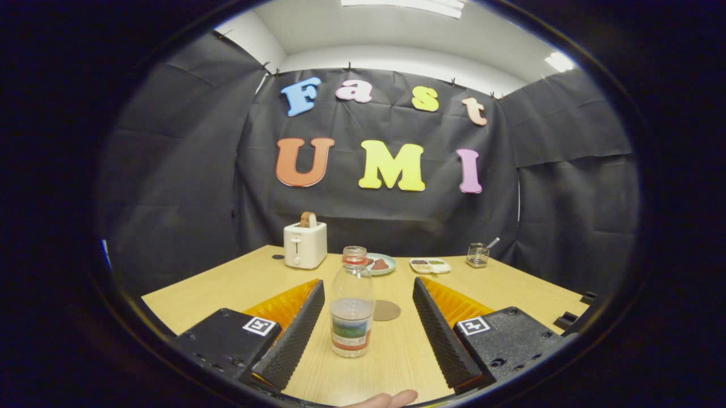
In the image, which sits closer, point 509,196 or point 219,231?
point 219,231

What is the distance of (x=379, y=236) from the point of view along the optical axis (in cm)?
92.8

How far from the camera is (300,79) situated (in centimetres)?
94.0

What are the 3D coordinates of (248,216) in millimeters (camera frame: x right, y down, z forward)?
(-685, 36, 905)

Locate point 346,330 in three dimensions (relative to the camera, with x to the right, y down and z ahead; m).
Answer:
(-0.028, 0.171, 0.186)

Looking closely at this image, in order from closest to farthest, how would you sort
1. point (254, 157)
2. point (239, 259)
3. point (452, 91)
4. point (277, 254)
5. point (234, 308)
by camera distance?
point (234, 308) < point (239, 259) < point (277, 254) < point (254, 157) < point (452, 91)

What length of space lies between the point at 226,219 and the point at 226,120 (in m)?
0.663

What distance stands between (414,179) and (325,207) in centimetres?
49.1

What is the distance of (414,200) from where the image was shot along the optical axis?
953 mm

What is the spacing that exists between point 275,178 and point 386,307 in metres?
0.904

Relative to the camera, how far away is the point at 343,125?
0.952m

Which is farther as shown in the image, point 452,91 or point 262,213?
point 452,91

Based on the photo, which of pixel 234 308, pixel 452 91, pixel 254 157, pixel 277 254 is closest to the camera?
pixel 234 308

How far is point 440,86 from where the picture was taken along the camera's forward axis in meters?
1.012

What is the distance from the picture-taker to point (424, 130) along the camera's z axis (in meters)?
0.989

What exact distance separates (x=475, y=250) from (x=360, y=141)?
2.815 feet

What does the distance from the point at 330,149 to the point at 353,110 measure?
33.1 centimetres

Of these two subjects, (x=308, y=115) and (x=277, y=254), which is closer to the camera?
(x=277, y=254)

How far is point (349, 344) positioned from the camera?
18.8 centimetres

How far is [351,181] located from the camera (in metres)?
0.937

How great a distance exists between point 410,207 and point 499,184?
67.2 centimetres

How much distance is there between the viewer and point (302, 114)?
941 millimetres

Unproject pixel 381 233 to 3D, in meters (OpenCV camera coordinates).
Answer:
(0.066, 0.130, 0.929)
